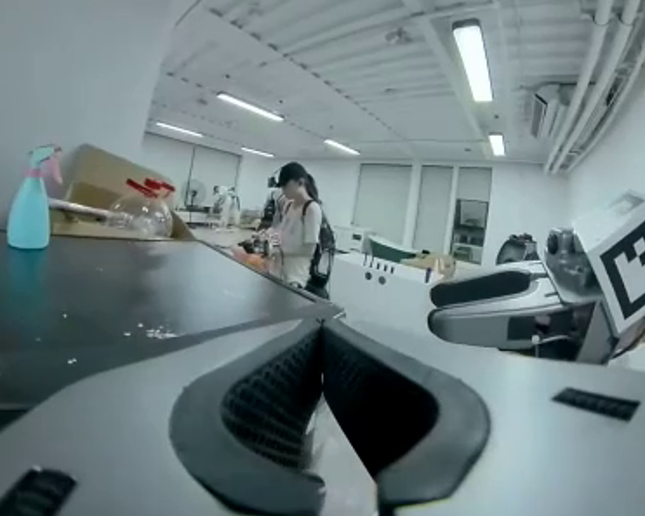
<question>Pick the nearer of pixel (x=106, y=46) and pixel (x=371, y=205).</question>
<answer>Pixel (x=106, y=46)</answer>
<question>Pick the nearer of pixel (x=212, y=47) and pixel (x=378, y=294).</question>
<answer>Pixel (x=212, y=47)</answer>
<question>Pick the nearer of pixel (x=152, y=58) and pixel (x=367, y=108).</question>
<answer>Pixel (x=152, y=58)</answer>
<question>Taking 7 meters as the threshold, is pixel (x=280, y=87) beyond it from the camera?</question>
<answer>No</answer>
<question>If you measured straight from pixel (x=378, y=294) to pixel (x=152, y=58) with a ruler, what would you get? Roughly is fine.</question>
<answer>3.4 meters</answer>
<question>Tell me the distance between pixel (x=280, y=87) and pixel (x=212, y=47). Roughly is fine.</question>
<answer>1.2 meters</answer>
